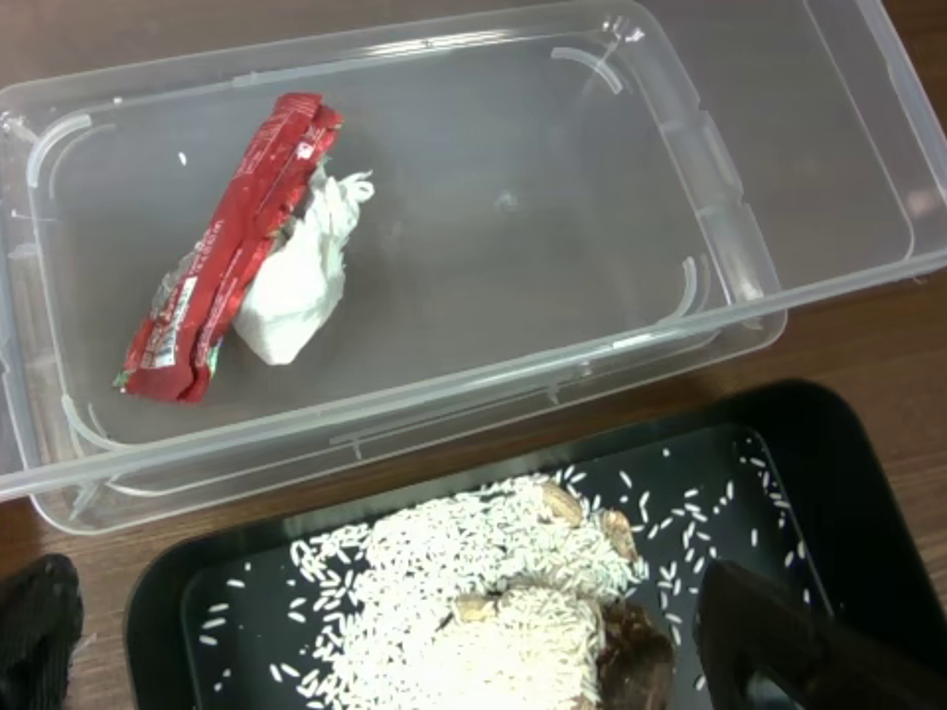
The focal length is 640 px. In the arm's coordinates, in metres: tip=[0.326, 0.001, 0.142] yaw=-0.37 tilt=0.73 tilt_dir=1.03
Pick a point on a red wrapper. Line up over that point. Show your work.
Red wrapper: pixel (166, 373)
Going straight down, the gripper lands at: (327, 561)
Gap right in the picture ≈ -0.056 m
Gap up in the picture ≈ 0.060 m
Picture right, in the arm's axes = (cos(yaw), sin(yaw)) = (cos(-0.37), sin(-0.37)) = (0.932, -0.362)
Picture up, in the arm's axes = (-sin(yaw), cos(yaw)) = (0.362, 0.932)
Move = gap right * picture right + gap up * picture up = -0.056 * (0.932, -0.362) + 0.060 * (0.362, 0.932) = (-0.030, 0.076) m
New position = tip + move = (0.326, 0.001) + (-0.030, 0.076) = (0.296, 0.077) m
Distance to move = sqrt((-0.030)^2 + 0.076^2) = 0.082 m
Lined up already (within 0.02 m)? 0.082 >= 0.02, so no
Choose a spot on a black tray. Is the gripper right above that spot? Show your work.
Black tray: pixel (780, 436)
Going straight down, the gripper lands at: (327, 561)
Gap right in the picture ≈ 0.185 m
Gap up in the picture ≈ 0.049 m
Picture right, in the arm's axes = (cos(yaw), sin(yaw)) = (cos(-0.37), sin(-0.37)) = (0.932, -0.362)
Picture up, in the arm's axes = (-sin(yaw), cos(yaw)) = (0.362, 0.932)
Move = gap right * picture right + gap up * picture up = 0.185 * (0.932, -0.362) + 0.049 * (0.362, 0.932) = (0.190, -0.021) m
New position = tip + move = (0.326, 0.001) + (0.190, -0.021) = (0.516, -0.020) m
Distance to move = sqrt(0.190^2 + (-0.021)^2) = 0.191 m
Lined up (within 0.02 m)? 0.191 >= 0.02, so no
